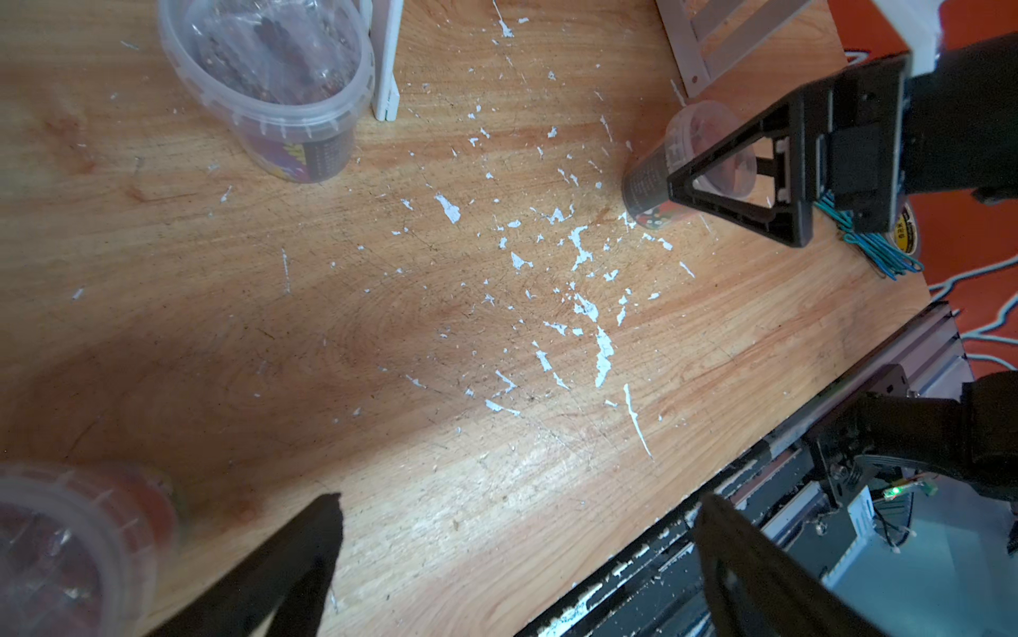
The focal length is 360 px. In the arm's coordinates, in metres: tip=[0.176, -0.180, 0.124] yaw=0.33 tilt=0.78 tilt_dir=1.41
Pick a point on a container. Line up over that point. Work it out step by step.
Container: pixel (288, 51)
Going straight down, the gripper lands at: (428, 447)
Error right in the image ≈ -0.075 m
Error up in the image ≈ 0.152 m
Image right, in the arm's axes = (cos(yaw), sin(yaw)) = (cos(0.33), sin(0.33)) = (0.946, 0.324)
Image up, in the arm's axes = (-sin(yaw), cos(yaw)) = (-0.324, 0.946)
Move = error right × image right + error up × image up = -0.075 × (0.946, 0.324) + 0.152 × (-0.324, 0.946) = (-0.120, 0.119) m
Goal = tip + move = (0.176, -0.180) + (-0.120, 0.119) = (0.056, -0.061) m
Length of the move = √((-0.120)² + 0.119²) = 0.169 m
Lined up before moving (within 0.02 m)? 0.169 ≥ 0.02, so no
